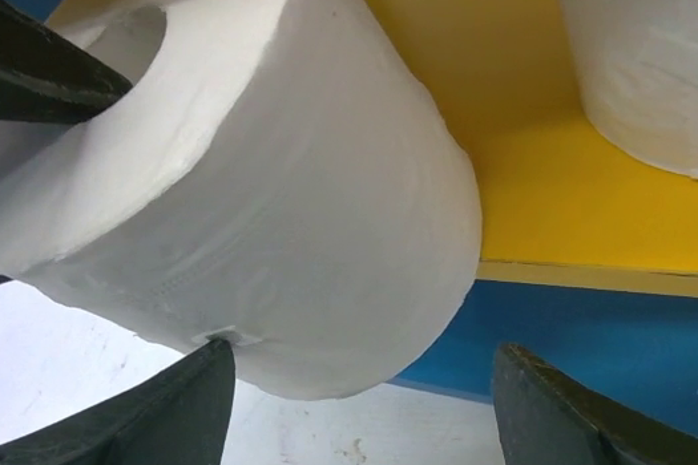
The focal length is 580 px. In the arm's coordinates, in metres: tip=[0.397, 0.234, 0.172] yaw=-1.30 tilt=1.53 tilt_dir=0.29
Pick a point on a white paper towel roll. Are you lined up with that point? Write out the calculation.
White paper towel roll: pixel (251, 213)
Spot straight below the gripper: (363, 352)
Gap right in the image ≈ 0.003 m
Gap up in the image ≈ 0.003 m
Image right, in the arm's axes = (cos(yaw), sin(yaw)) = (cos(-1.30), sin(-1.30)) = (0.267, -0.964)
Image up, in the arm's axes = (-sin(yaw), cos(yaw)) = (0.964, 0.267)
Move = gap right × image right + gap up × image up = 0.003 × (0.267, -0.964) + 0.003 × (0.964, 0.267) = (0.004, -0.002) m
Target = tip + move = (0.397, 0.234) + (0.004, -0.002) = (0.401, 0.232) m
Distance to move = √(0.004² + (-0.002)²) = 0.004 m
Lined up (within 0.02 m)? 0.004 < 0.02, so yes
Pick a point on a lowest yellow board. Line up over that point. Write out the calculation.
Lowest yellow board: pixel (600, 222)
Spot straight below the gripper: (363, 352)
Gap right in the image ≈ 0.064 m
Gap up in the image ≈ 0.039 m
Image right, in the arm's axes = (cos(yaw), sin(yaw)) = (cos(-1.30), sin(-1.30)) = (0.267, -0.964)
Image up, in the arm's axes = (-sin(yaw), cos(yaw)) = (0.964, 0.267)
Move = gap right × image right + gap up × image up = 0.064 × (0.267, -0.964) + 0.039 × (0.964, 0.267) = (0.055, -0.051) m
Target = tip + move = (0.397, 0.234) + (0.055, -0.051) = (0.452, 0.183) m
Distance to move = √(0.055² + (-0.051)²) = 0.075 m
Already lined up (within 0.02 m)? 0.075 ≥ 0.02, so no
